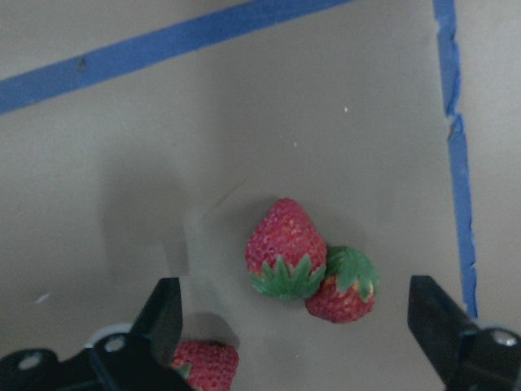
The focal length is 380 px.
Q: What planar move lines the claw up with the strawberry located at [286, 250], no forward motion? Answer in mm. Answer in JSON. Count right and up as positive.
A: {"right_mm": -4, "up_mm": 21}
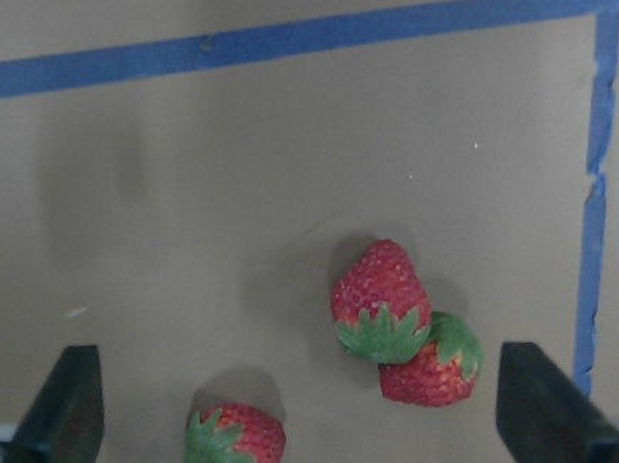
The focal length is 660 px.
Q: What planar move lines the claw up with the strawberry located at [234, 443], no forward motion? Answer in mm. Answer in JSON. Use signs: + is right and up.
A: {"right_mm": -17, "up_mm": -44}
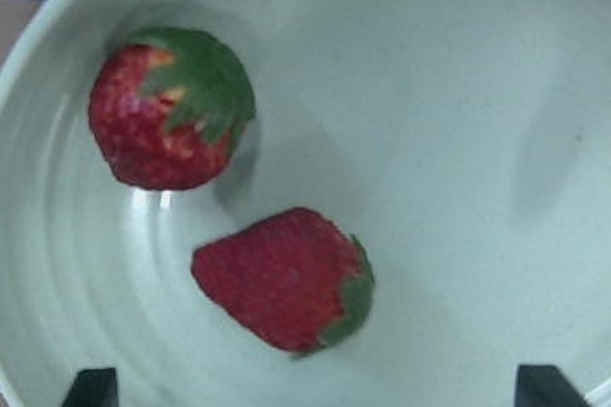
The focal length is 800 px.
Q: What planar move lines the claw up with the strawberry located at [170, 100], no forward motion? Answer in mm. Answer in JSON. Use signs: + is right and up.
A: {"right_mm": -27, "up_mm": 58}
